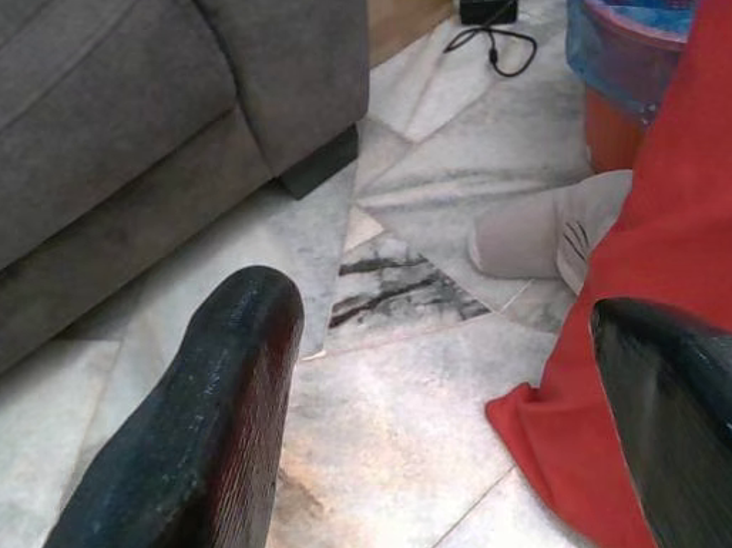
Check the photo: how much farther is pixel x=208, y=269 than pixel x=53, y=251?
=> About 0.176 m.
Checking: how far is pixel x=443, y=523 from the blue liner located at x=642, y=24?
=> Around 0.530 m, point to point.
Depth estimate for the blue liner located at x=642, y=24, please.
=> Close to 0.535 m.
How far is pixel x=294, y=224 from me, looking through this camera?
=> The camera is 0.832 m from pixel x=294, y=224.
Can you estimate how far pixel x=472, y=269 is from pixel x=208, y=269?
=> About 0.360 m.
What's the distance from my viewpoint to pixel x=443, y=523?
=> About 0.590 m.
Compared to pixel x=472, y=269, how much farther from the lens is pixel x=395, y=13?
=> Around 0.199 m, I think.
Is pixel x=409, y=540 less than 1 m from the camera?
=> yep
